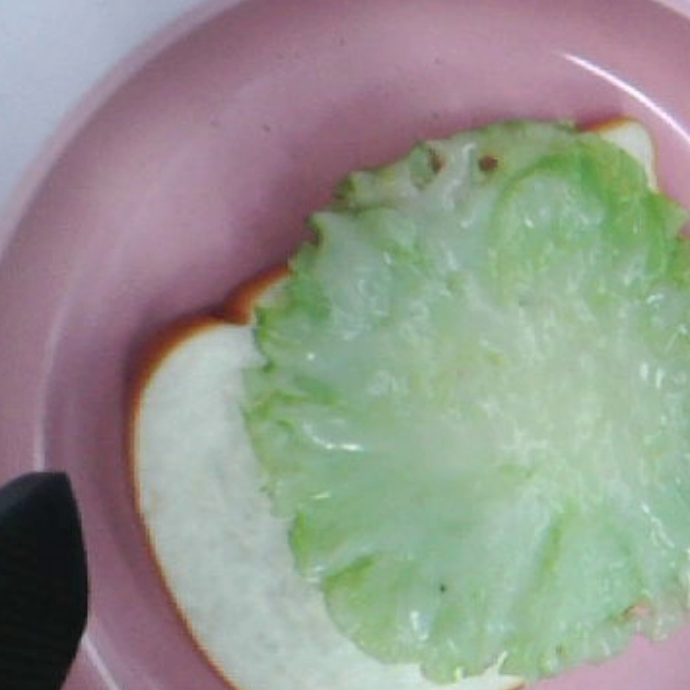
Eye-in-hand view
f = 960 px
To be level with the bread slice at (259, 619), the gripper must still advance 5.3 cm.
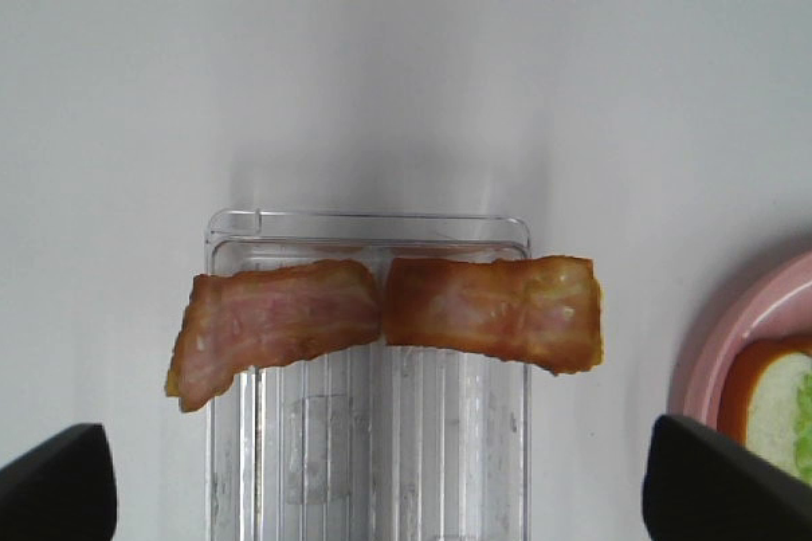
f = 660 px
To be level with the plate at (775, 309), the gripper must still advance 20.6 cm.
